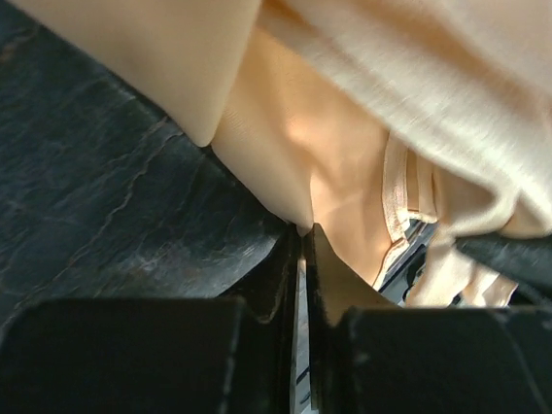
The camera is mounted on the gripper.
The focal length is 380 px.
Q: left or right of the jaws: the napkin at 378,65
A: right
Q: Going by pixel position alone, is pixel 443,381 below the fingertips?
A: yes
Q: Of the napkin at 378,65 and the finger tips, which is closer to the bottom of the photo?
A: the finger tips
